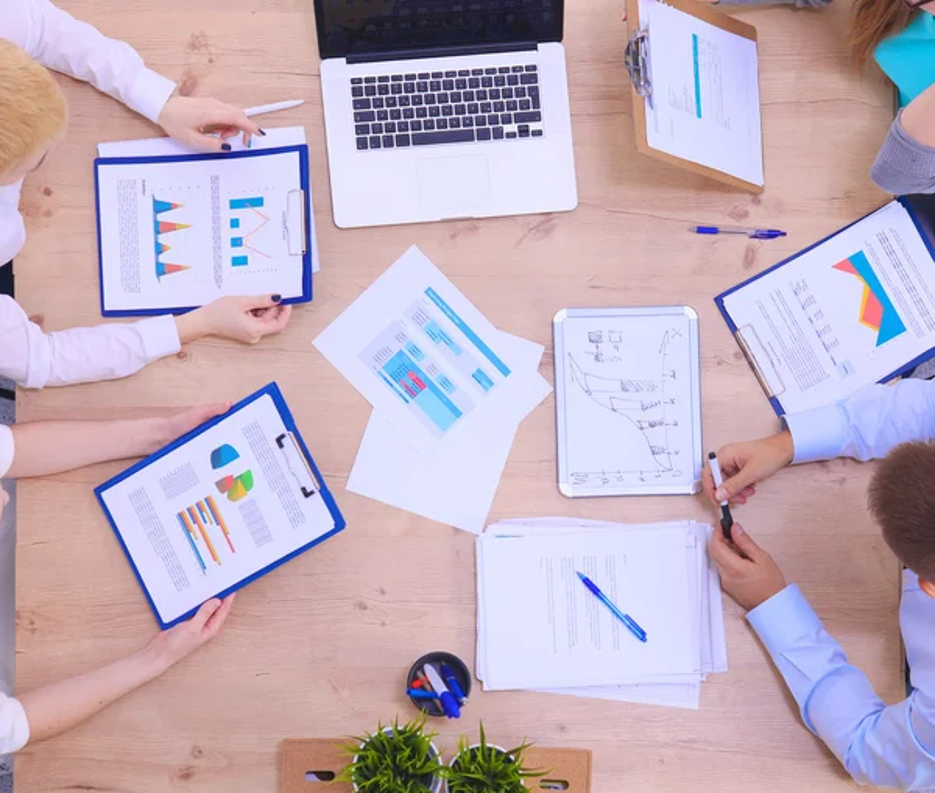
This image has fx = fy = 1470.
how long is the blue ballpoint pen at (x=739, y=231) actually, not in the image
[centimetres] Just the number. 14.0
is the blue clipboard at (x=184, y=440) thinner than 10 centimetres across no
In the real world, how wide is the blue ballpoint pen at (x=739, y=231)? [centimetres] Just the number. 0.9
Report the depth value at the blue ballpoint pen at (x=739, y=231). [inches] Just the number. 84.7
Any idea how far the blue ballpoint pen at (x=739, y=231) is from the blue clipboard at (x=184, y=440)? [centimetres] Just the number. 86.0
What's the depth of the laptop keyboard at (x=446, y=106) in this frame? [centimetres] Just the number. 214.8
